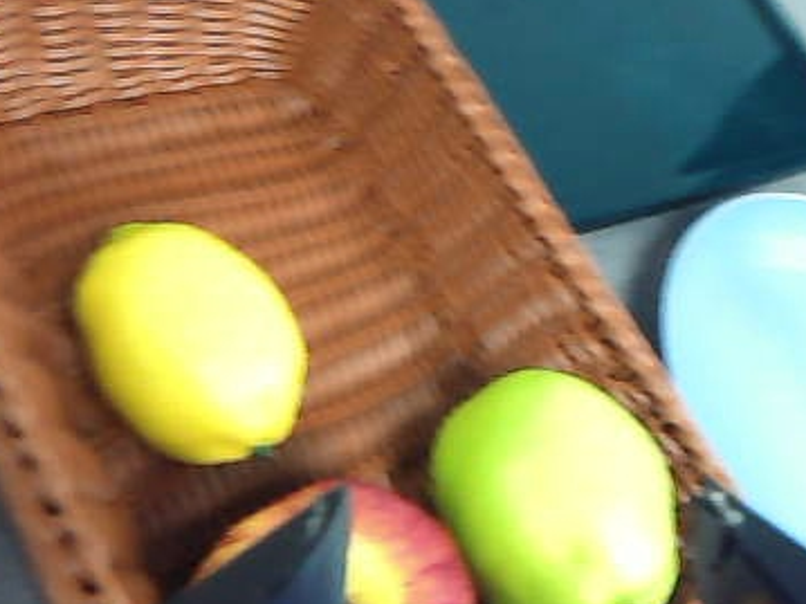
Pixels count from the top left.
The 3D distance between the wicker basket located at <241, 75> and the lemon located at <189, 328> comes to 153 mm.
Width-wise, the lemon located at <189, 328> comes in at 54 mm.
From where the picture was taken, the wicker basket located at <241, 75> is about 396 mm away.
